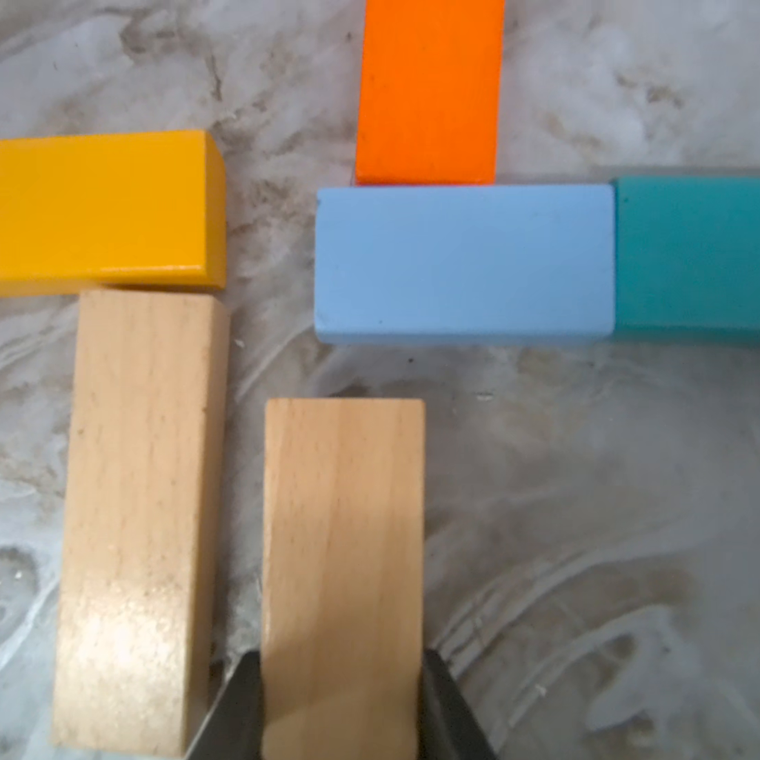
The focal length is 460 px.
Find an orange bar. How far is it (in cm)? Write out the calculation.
Position in the image: (426, 90)
Edge pixels: (360, 88), (499, 95)
Apparent size = √((499 - 360)² + (95 - 88)²) = 139 px
True size ≈ 2.9 cm
Distance = focal length × true size / apparent size = 460 × 2.9 / 139 = 9.6 cm
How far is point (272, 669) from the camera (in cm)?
8.1
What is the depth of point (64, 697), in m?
0.096
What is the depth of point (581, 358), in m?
0.107
